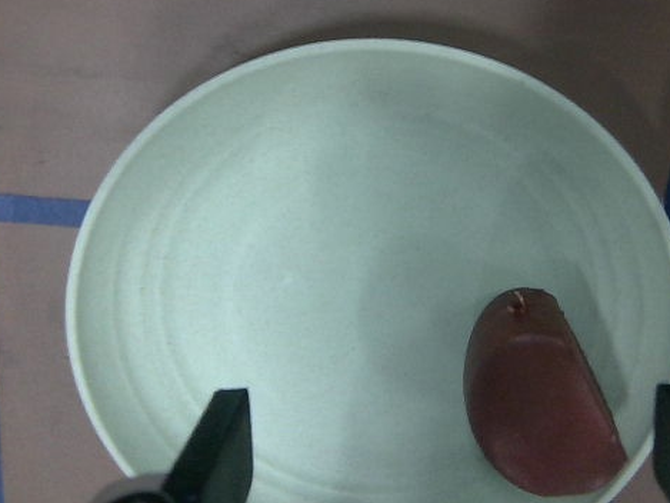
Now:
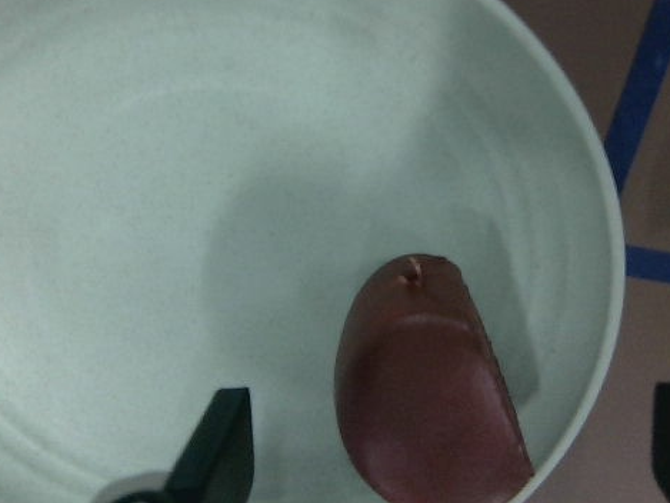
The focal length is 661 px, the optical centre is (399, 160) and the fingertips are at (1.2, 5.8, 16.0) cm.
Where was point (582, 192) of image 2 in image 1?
[648, 232]
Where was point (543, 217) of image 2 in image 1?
[619, 253]
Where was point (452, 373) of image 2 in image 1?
[554, 380]
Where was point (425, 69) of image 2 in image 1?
[515, 146]
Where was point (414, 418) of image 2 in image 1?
[527, 415]
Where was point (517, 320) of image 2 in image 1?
[606, 337]
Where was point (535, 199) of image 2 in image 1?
[611, 239]
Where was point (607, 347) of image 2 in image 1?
out of view
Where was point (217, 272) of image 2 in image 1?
[369, 310]
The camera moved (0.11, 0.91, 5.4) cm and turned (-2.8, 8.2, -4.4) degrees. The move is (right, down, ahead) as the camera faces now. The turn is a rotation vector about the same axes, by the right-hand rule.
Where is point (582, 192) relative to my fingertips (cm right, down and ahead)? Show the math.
Same point in image 1: (648, 232)
Lens distortion: small
Without the rotation = (648, 232) rotated by (2.8, -8.2, 4.4) degrees = (539, 212)
Shift in x = 539 - 582 = -43 px
Pixels from centre = 539 - 399 = 140 px
Depth = (focal length × move right - pixels from centre × move ahead) / shift = (661 × 0.11 - 140 × 5.4) / (-43) = (72.71 - 756) / (-43) = -683.29 / (-43) = 15.9 cm
Right of the camera = (x - centre x) × depth / focal length = (582 - 399) × 15.9 / 661 = 4.4 cm
Down from the camera = (y - centre y) × depth / focal length = (192 - 160) × 15.9 / 661 = 0.8 cm
Offset = (right, down, depth) - fingertips = (4.4, 0.8, 15.9) - (1.2, 5.8, 16.0) = (3.2, -5.0, -0.1) cm
Between the fingers? no
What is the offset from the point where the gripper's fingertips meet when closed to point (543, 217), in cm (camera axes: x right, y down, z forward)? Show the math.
Same point in image 1: (619, 253)
Lens distortion: small
Without the rotation = (619, 253) rotated by (2.8, -8.2, 4.4) degrees = (511, 230)
Shift in x = 511 - 543 = -32 px
Pixels from centre = 511 - 399 = 112 px
Depth = (focal length × move right - pixels from centre × move ahead) / shift = (661 × 0.11 - 112 × 5.4) / (-32) = (72.71 - 604.8) / (-32) = -532.09 / (-32) = 16.6 cm
Right of the camera = (x - centre x) × depth / focal length = (543 - 399) × 16.6 / 661 = 3.6 cm
Down from the camera = (y - centre y) × depth / focal length = (217 - 160) × 16.6 / 661 = 1.4 cm
Offset = (right, down, depth) - fingertips = (3.6, 1.4, 16.6) - (1.2, 5.8, 16.0) = (2.4, -4.4, 0.6) cm
Between the fingers? no
